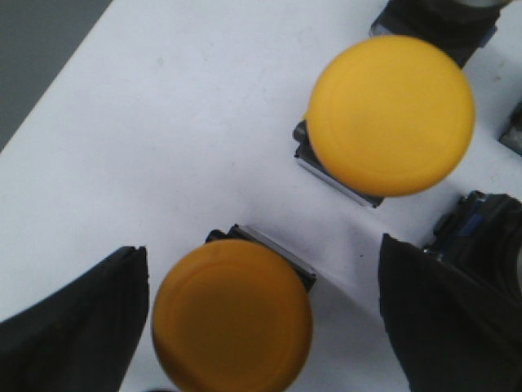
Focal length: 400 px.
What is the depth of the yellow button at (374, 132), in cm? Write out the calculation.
Physical size ≈ 3.8 cm
Opposite edges: (332, 175), (449, 58)
Size in the image = √((449 − 332)² + (175 − 58)²) = 165 px
Distance = focal length × physical size ÷ size in the image = 400 × 3.8 ÷ 165 = 9.2 cm
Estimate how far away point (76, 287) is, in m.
0.09
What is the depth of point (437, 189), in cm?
16.3
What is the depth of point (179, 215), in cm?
17.2
